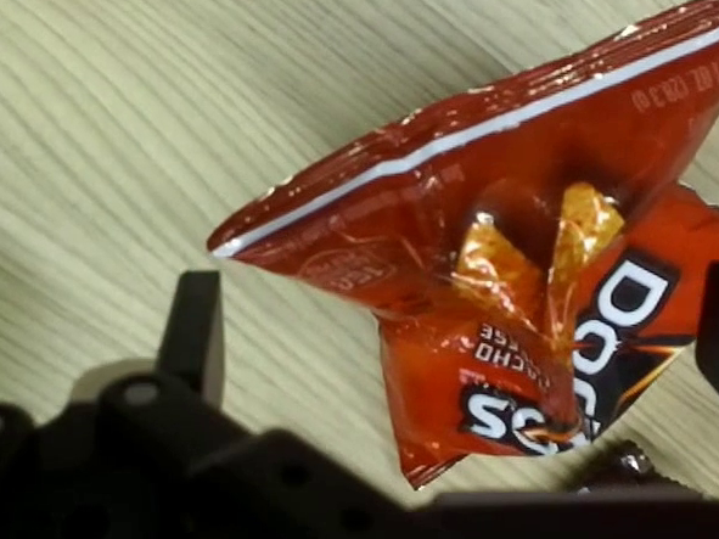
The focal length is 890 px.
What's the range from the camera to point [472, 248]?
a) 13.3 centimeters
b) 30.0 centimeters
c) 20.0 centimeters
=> c
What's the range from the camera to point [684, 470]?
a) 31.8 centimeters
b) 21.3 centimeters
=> a
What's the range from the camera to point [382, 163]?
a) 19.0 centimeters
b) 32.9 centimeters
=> a
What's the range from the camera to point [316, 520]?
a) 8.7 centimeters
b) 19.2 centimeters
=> a
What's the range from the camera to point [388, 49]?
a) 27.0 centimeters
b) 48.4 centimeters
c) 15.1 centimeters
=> a
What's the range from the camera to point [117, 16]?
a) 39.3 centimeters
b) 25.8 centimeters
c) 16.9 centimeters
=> b
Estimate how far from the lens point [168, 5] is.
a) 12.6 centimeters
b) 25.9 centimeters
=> b
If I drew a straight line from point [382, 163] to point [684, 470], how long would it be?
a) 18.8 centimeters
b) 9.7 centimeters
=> a
